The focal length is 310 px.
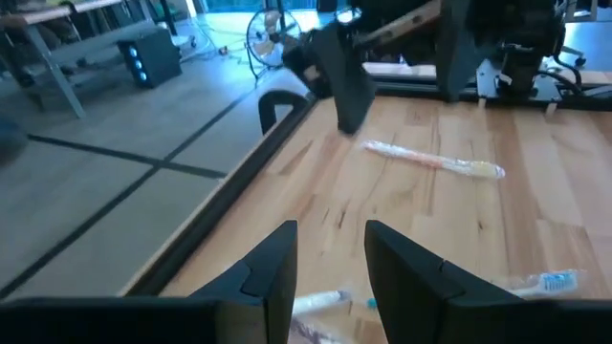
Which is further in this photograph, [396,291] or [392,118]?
[392,118]

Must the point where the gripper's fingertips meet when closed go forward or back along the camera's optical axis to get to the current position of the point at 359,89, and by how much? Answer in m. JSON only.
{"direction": "forward", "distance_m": 0.090}

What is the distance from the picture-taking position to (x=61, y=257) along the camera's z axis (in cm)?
151.2

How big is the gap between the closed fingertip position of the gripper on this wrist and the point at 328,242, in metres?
0.249

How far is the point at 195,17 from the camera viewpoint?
187.40 inches

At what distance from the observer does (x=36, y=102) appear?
10.915ft

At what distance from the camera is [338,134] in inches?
21.13

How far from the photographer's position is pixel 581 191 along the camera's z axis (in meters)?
0.374

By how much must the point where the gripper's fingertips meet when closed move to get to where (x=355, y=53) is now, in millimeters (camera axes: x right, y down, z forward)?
(22, -103, 103)

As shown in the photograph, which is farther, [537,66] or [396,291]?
[537,66]

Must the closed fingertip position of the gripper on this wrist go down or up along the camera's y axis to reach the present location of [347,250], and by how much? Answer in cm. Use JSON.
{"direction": "down", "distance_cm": 6.4}

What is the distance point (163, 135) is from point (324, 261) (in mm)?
2447

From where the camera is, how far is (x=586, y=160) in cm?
41.9

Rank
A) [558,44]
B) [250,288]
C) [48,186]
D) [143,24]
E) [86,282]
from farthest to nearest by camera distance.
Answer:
[143,24] > [48,186] > [86,282] > [558,44] > [250,288]

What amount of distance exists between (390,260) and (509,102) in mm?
599

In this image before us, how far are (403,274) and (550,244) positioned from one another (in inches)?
13.37

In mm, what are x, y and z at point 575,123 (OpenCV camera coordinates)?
(429, -82, 491)

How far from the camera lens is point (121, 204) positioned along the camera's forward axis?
1802 millimetres

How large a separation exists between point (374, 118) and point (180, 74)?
362.0cm

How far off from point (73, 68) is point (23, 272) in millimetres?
2855

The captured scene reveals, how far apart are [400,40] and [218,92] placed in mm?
3095

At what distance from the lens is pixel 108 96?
324.0cm

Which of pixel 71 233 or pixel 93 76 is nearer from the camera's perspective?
pixel 71 233

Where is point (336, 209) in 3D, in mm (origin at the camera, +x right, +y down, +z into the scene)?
(36, 44, 392)

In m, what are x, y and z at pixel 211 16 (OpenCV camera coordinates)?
(-1.501, -2.473, 4.803)

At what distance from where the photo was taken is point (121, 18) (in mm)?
3386

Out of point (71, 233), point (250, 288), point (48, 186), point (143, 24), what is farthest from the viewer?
point (143, 24)
